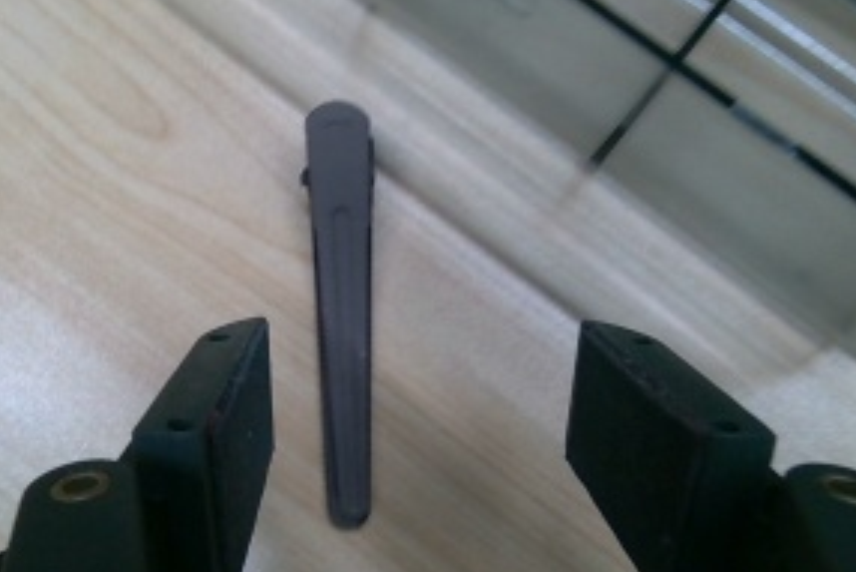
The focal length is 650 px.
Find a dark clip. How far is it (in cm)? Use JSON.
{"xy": [339, 309], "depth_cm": 12.2}
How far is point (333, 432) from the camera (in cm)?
12.2
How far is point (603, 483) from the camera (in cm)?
9.2
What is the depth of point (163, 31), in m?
0.136
